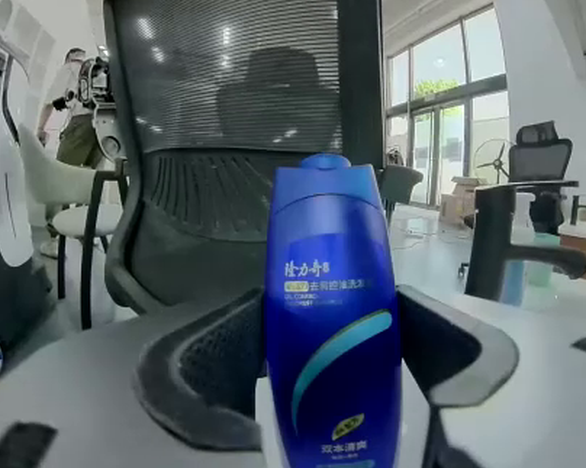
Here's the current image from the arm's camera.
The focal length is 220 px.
Where in the image can you see a bottle?
(325, 276)
Let me know the depth of pixel (453, 3). Answer in centimetres.
201.9
